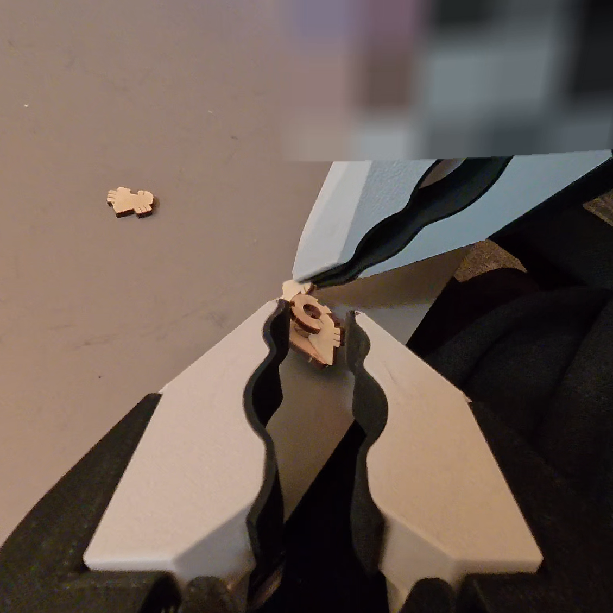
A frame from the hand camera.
The estimated depth of the small wooden assembly at 313,332 from the camera is six inches.
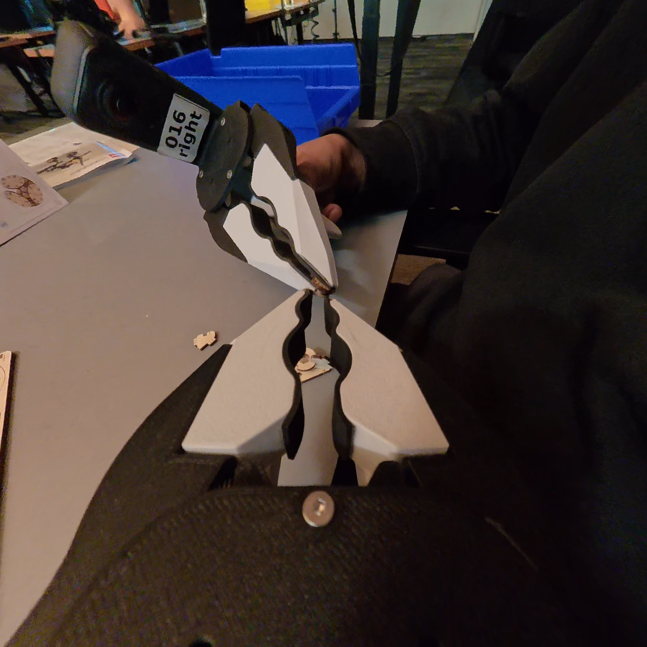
The estimated depth of point 587,107 from the camera is six inches.
